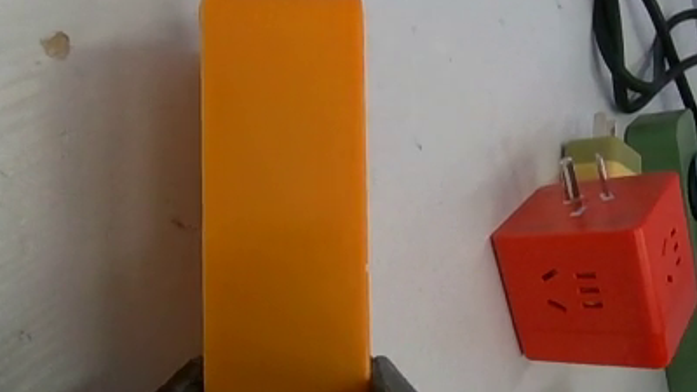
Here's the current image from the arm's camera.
quick one: does the orange power strip seen at (284, 122) move right or left to get to the red cube socket seen at (598, 267)? Right
Moving the orange power strip seen at (284, 122) so it sits at the red cube socket seen at (598, 267): farther from the camera, or closer to the camera? Farther
Looking at this image, is the red cube socket seen at (598, 267) narrow enough for a gripper whose fingers open to 4 cm? Nope
To get to the orange power strip seen at (284, 122), what vertical direction in the photo does the red cube socket seen at (598, 267) need to move in? Up
